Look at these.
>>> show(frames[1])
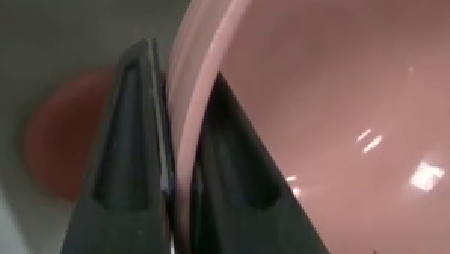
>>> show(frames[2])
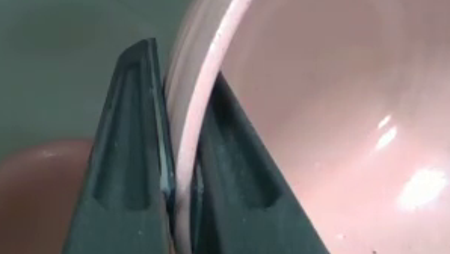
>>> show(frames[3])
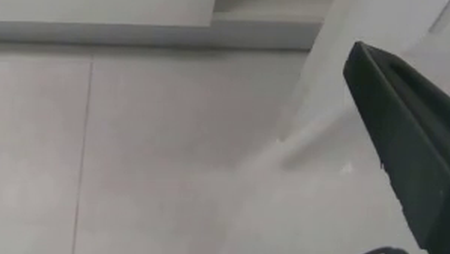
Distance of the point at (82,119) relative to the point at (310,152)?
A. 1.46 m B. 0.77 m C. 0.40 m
C.
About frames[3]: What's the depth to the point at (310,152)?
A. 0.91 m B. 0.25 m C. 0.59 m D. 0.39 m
A.
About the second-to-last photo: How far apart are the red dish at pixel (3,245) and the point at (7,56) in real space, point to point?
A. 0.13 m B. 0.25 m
B.
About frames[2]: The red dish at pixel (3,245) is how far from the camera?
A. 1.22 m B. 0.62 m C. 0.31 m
C.
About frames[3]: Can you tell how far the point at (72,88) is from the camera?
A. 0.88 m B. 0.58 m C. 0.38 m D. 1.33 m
A.
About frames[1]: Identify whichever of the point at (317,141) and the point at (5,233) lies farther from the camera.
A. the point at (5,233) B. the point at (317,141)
A.
